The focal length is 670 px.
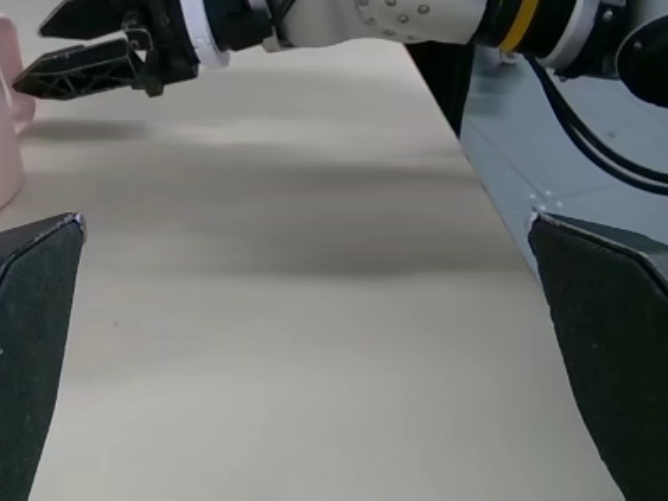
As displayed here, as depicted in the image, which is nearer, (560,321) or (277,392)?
(560,321)

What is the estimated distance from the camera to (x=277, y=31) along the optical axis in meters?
0.344

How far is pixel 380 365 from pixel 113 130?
23.2 cm

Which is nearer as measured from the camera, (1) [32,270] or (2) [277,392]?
(1) [32,270]

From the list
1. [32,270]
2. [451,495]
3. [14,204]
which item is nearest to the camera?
[32,270]

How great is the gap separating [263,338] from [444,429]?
0.085 m

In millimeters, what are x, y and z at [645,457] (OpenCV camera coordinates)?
(34, 23, 79)

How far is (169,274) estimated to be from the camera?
326 mm

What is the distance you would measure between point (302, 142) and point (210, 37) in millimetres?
104

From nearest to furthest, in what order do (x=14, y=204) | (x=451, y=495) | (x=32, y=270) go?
(x=32, y=270) < (x=451, y=495) < (x=14, y=204)

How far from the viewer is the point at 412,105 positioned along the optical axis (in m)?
0.452

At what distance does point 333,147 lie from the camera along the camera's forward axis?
0.410 meters

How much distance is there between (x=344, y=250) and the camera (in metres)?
0.345

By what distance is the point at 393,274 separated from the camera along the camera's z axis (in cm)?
33.6

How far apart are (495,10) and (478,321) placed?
0.499 ft

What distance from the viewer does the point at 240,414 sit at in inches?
10.81

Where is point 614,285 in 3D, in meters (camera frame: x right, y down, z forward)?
(0.034, 0.004, 0.085)

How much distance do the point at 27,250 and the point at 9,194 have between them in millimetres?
308

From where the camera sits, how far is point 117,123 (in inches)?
16.28

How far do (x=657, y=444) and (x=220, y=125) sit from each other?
0.371 m

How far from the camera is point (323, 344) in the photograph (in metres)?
0.302

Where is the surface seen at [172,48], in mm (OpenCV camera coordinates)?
(-83, -104, 330)

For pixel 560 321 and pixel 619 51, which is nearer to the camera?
pixel 560 321
